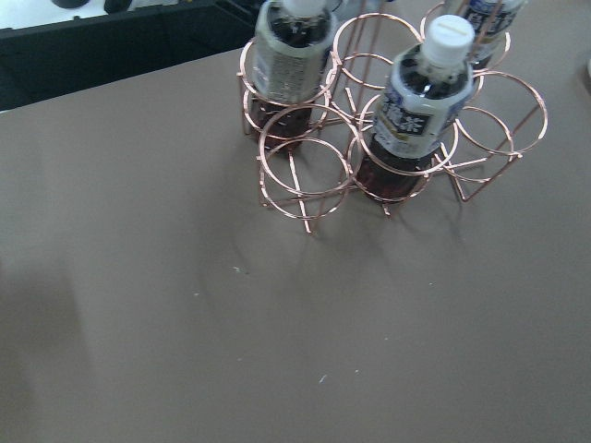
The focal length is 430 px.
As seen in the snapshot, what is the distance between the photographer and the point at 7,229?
435mm

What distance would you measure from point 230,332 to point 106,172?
218 millimetres

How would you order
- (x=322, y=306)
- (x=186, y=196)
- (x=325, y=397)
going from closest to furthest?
(x=325, y=397), (x=322, y=306), (x=186, y=196)

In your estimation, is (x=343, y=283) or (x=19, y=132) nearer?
(x=343, y=283)

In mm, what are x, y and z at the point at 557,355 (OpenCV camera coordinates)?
(263, 133, 431)

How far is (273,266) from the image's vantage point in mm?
441

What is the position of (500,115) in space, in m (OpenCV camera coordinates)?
(0.247, -0.131, 0.519)

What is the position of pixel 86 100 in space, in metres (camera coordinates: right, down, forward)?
(-0.239, -0.141, 0.488)

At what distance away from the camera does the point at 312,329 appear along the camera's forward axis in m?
0.423

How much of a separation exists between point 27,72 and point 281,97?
12.82 inches

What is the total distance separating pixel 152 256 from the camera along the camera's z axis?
1.430 ft

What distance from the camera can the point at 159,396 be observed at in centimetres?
39.4

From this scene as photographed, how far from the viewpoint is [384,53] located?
537 mm

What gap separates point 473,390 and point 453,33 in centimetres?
32.2

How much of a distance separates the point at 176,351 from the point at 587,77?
0.591 meters

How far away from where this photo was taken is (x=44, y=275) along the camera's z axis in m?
0.423

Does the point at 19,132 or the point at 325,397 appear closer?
the point at 325,397

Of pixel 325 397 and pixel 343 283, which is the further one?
pixel 343 283

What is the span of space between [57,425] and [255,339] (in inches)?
7.45

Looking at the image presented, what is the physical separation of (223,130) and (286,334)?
0.236 m

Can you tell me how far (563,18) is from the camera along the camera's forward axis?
575 mm

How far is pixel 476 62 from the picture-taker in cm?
46.9

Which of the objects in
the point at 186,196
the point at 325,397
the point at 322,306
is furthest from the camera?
the point at 186,196
